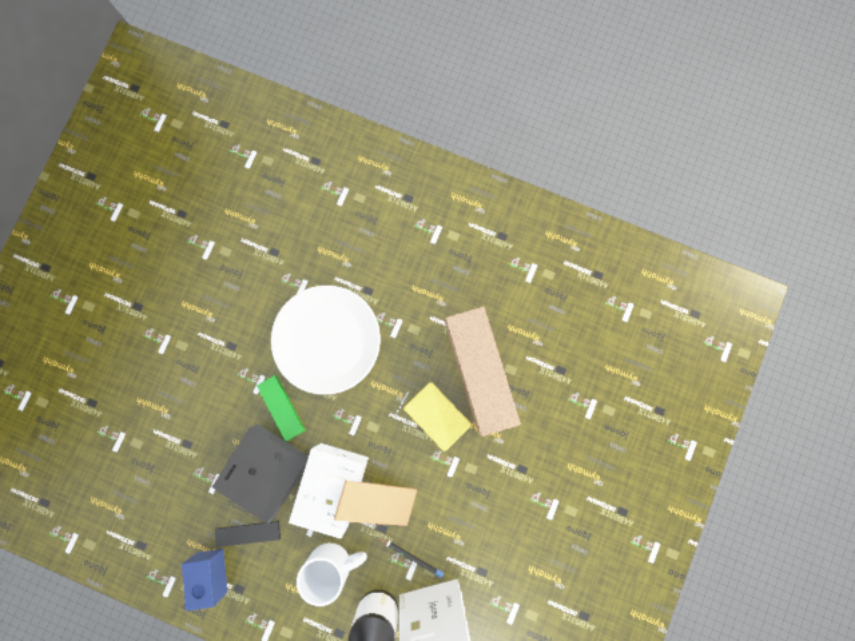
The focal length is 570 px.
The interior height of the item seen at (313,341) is 20 mm.
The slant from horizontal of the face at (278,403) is 1°.
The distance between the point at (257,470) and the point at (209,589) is 190 mm.
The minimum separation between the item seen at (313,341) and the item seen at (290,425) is 17 mm.
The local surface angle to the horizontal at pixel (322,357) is 0°.
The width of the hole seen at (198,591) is 22 mm.
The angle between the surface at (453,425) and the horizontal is 0°.
